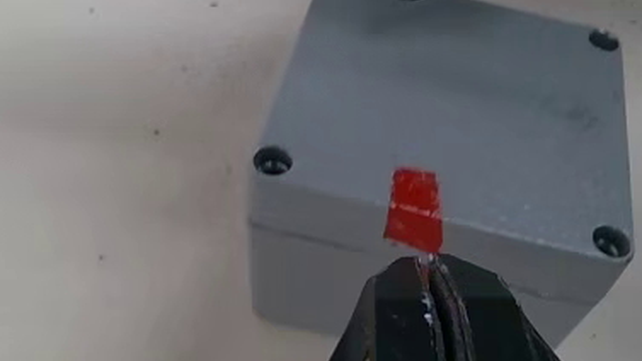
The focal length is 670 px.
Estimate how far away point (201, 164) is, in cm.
19.1
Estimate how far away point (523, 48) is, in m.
0.158
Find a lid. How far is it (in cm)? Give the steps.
Pixel: (472, 123)
Opposite edges: (280, 92), (629, 178)
Apparent span = sqrt((629 - 280)^2 + (178 - 92)^2) = 359 px
Physical span: about 7.4 cm
Depth = focal length * physical span / apparent span = 670 * 7.4 / 359 = 13.8 cm
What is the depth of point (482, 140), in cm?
13.8
